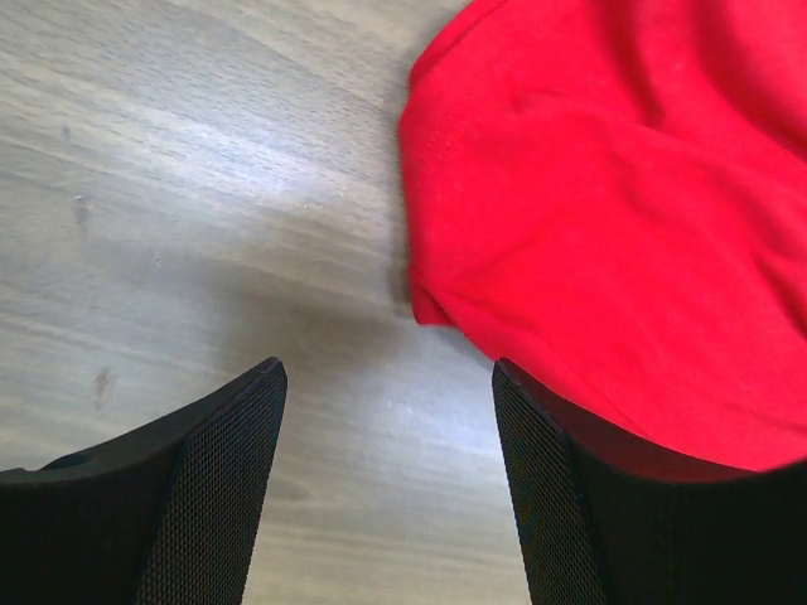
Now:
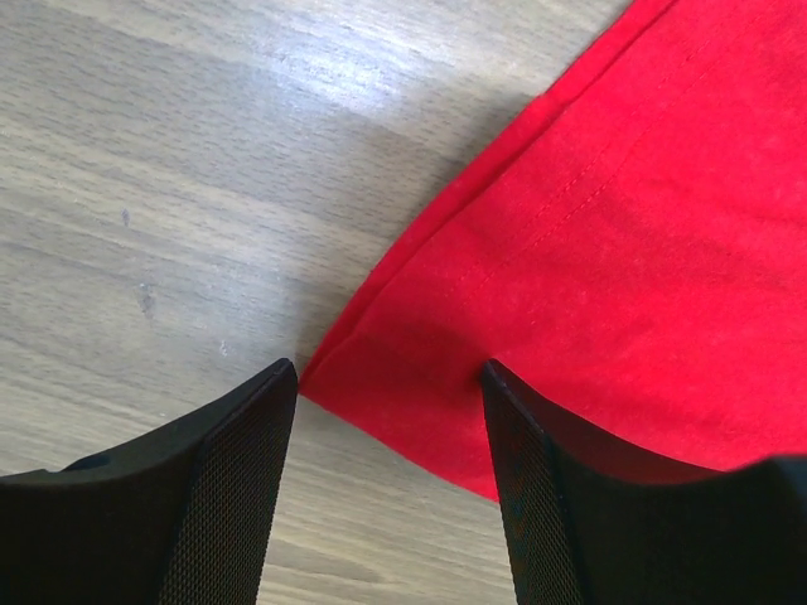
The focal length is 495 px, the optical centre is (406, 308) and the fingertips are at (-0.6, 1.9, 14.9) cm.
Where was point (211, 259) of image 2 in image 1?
[150, 173]
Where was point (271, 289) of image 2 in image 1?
[206, 202]
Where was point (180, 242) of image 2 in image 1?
[121, 157]
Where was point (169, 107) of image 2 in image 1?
[117, 37]
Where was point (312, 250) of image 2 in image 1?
[244, 167]
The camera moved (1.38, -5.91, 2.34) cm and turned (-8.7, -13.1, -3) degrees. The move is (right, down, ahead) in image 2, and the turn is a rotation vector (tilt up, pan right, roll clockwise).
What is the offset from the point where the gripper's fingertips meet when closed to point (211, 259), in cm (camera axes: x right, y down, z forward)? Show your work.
Same point in image 1: (150, 173)
Lens distortion: small
Without the rotation = (150, 173) rotated by (8.7, 13.1, 3) degrees = (280, 93)
Shift in y = 93 − 259 = -166 px
Pixels from centre = 93 − 308 = -215 px
Depth = (focal length × move down − pixels from centre × move ahead) / shift = (495 × (-5.91) − (-215) × 2.34) / (-166) = (-2925.45 − (-503.1)) / (-166) = -2422.35 / (-166) = 14.6 cm
Right of the camera = (x − centre x) × depth / focal length = (211 − 406) × 14.6 / 495 = -5.8 cm
Down from the camera = (y − centre y) × depth / focal length = (259 − 308) × 14.6 / 495 = -1.4 cm
Offset = (right, down, depth) − fingertips = (-5.8, -1.4, 14.6) − (-0.6, 1.9, 14.9) = (-5.2, -3.3, -0.3) cm
Would the fingertips close on that exact spot? no
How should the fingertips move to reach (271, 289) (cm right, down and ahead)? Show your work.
Same point in image 1: (206, 202)
Lens distortion: small
Without the rotation = (206, 202) rotated by (8.7, 13.1, 3) degrees = (330, 122)
Shift in y = 122 − 289 = -167 px
Pixels from centre = 122 − 308 = -186 px
Depth = (focal length × move down − pixels from centre × move ahead) / shift = (495 × (-5.91) − (-186) × 2.34) / (-167) = (-2925.45 − (-435.24)) / (-167) = -2490.21 / (-167) = 14.9 cm
Right of the camera = (x − centre x) × depth / focal length = (271 − 406) × 14.9 / 495 = -4.1 cm
Down from the camera = (y − centre y) × depth / focal length = (289 − 308) × 14.9 / 495 = -0.6 cm
Offset = (right, down, depth) − fingertips = (-4.1, -0.6, 14.9) − (-0.6, 1.9, 14.9) = (-3.5, -2.5, 0.0) cm
Would the fingertips close on that exact spot? no
